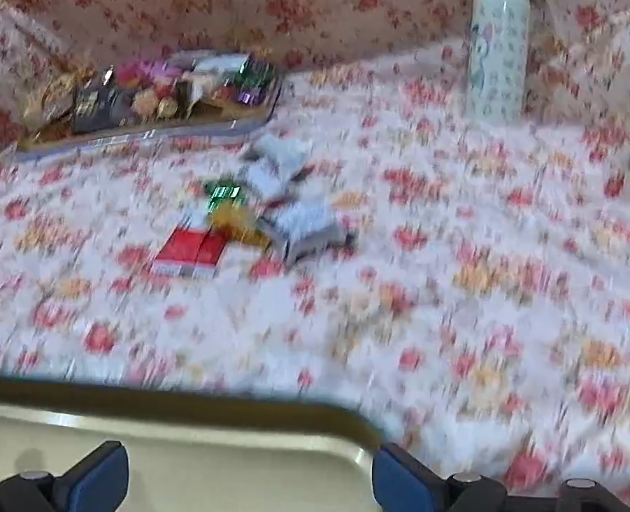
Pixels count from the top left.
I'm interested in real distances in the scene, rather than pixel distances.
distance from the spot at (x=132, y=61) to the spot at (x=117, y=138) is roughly 22.1 centimeters
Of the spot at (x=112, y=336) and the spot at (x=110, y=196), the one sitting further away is the spot at (x=110, y=196).
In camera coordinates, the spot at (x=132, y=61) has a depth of 66.6 centimeters.
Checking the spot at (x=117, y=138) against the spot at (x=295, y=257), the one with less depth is the spot at (x=295, y=257).
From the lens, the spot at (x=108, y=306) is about 34.6 centimeters away.
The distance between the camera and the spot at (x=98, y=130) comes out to 52.0 centimeters.
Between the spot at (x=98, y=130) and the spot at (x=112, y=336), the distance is 29.3 centimeters.
